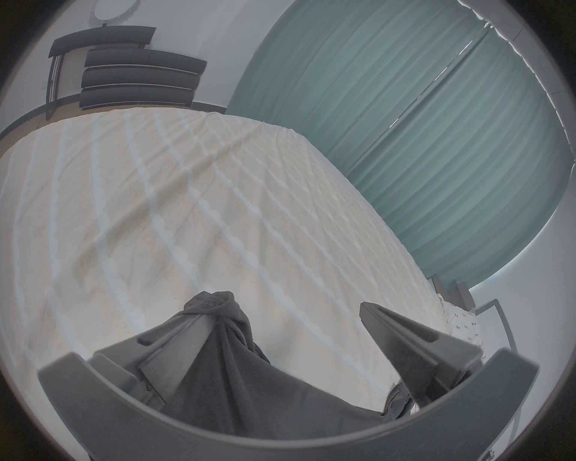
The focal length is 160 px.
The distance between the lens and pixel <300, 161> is 23.8 inches.
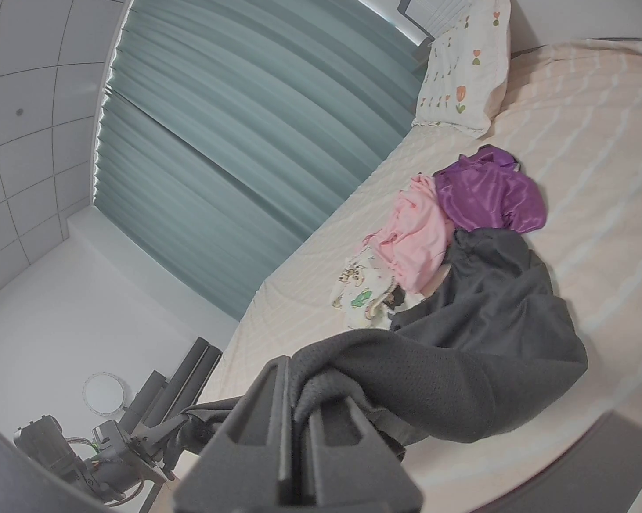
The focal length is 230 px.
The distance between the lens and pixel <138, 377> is 76.7 inches.
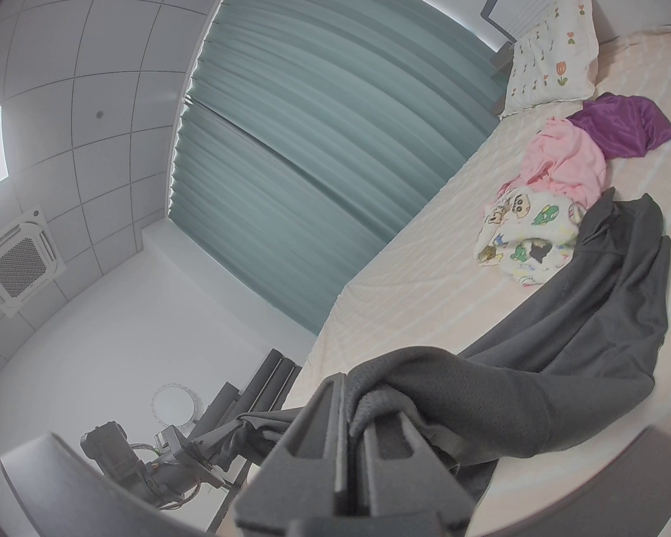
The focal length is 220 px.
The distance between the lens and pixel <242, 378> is 93.1 inches.
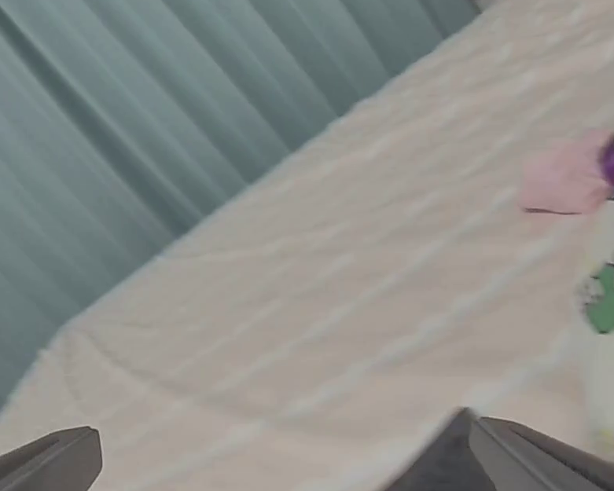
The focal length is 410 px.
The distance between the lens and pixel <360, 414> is 10.1 inches.
